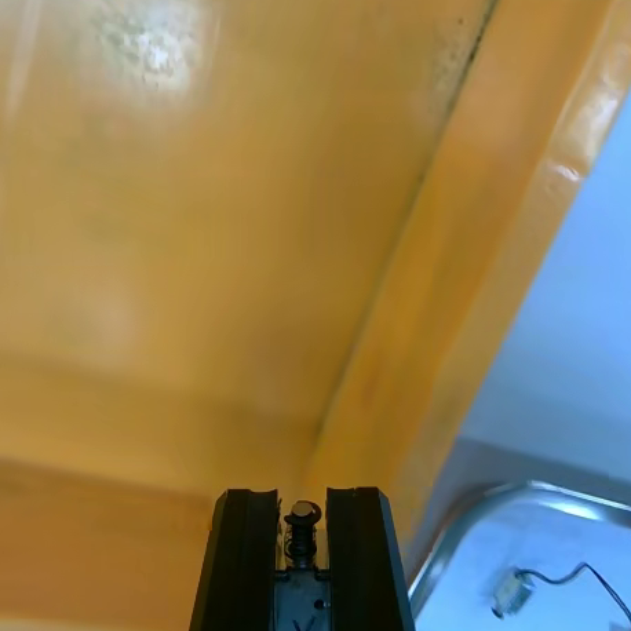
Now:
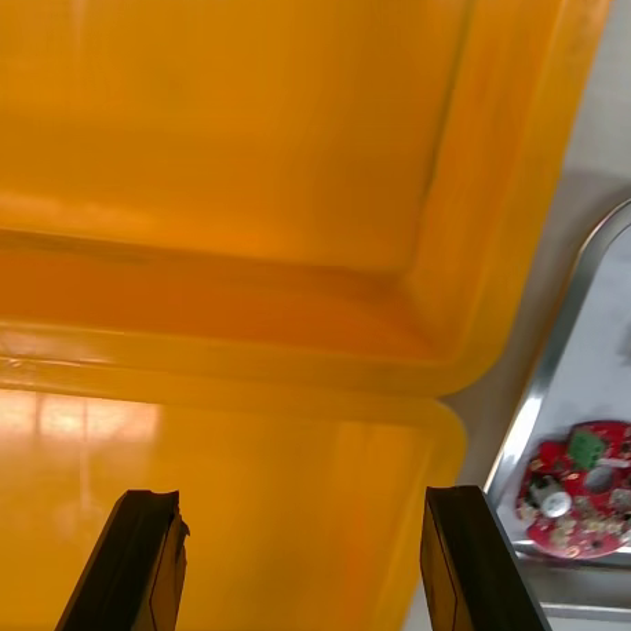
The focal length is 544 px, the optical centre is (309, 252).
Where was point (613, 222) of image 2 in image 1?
[486, 512]
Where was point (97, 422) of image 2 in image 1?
out of view
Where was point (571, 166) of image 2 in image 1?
[461, 436]
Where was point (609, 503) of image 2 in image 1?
out of view
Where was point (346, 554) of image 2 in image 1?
out of view
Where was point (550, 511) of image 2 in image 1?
out of view
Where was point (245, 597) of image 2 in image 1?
out of view
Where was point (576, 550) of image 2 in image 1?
out of view
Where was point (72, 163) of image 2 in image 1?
out of view
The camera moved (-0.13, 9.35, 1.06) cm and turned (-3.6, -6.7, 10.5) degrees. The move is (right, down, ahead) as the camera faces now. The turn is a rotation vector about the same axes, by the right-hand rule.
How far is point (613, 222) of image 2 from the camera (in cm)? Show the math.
Match in image 1: (486, 512)
Lens distortion: small
Without the rotation = (486, 512) rotated by (3.6, 6.7, -10.5) degrees = (597, 440)
Parallax in y = 440 - 222 = 218 px
Pixels from centre = 440 - 252 = 188 px
Depth = (focal length * move down - pixels from centre * move ahead) / parallax = (544 * 9.35 - 188 * 1.06) / 218 = (5086.4 - 199.28) / 218 = 4887.12 / 218 = 22.4 cm
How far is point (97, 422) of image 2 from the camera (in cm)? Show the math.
Match in image 1: out of view, so can't triangulate
Estimated depth: about 27.6 cm
